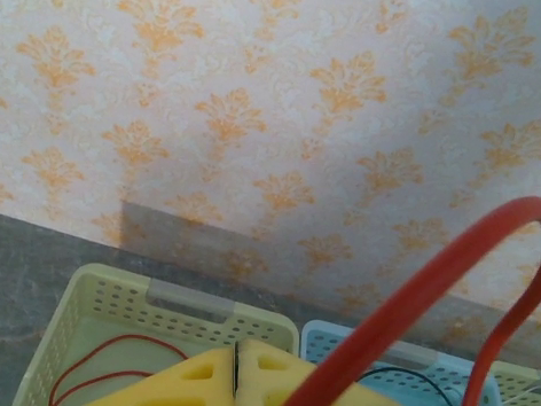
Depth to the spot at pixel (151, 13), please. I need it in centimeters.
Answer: Roughly 30 centimeters.
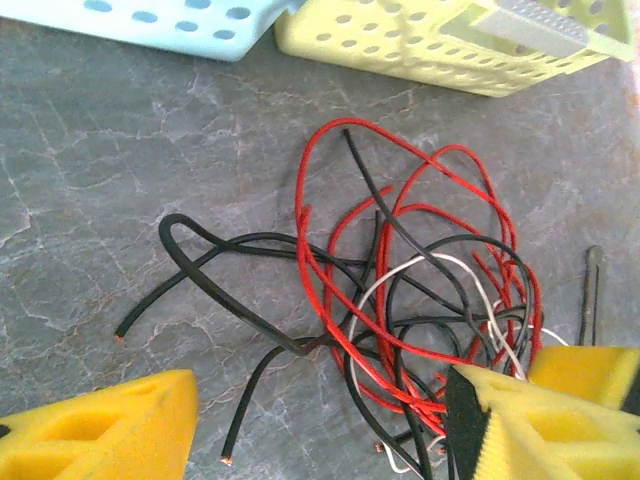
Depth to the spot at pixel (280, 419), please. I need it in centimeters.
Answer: Roughly 17 centimeters.
